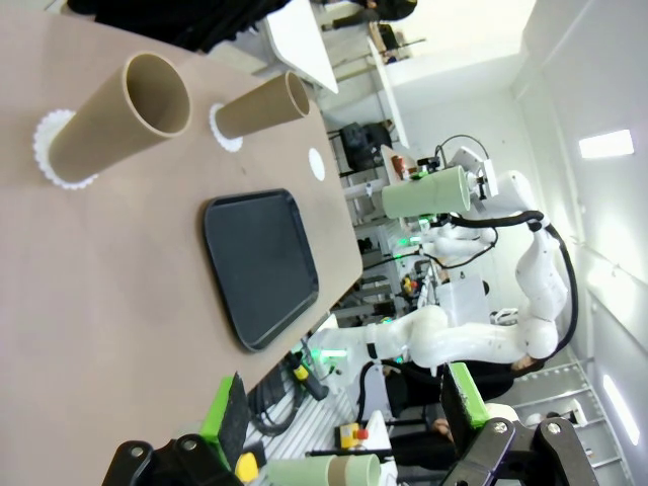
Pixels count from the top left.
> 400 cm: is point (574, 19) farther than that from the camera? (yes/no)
no
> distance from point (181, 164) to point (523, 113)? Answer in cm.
519
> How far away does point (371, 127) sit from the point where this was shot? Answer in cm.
337
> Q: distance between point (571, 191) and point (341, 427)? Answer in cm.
372
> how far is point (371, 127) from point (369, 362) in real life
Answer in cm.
270
